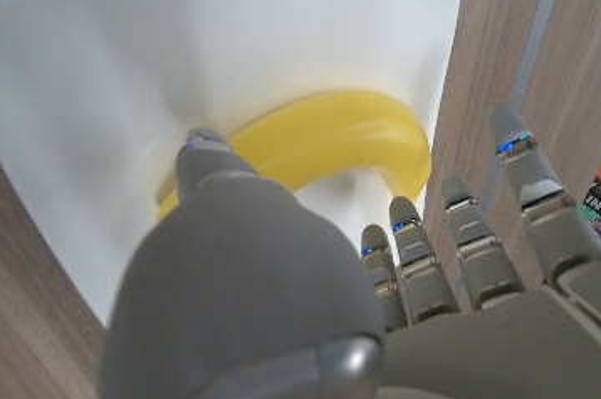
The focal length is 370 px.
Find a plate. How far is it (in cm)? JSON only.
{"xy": [146, 37], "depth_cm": 12.7}
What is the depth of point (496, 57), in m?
0.272
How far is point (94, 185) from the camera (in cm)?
14.4
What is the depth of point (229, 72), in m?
0.154
